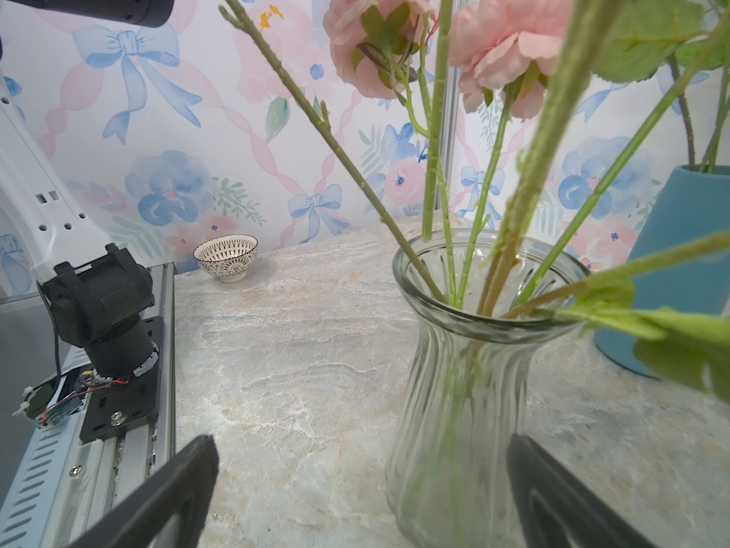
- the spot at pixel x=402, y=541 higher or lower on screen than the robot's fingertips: lower
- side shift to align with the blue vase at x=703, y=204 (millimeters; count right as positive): +326
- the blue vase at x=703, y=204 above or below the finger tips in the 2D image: above
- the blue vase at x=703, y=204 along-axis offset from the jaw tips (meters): 0.224
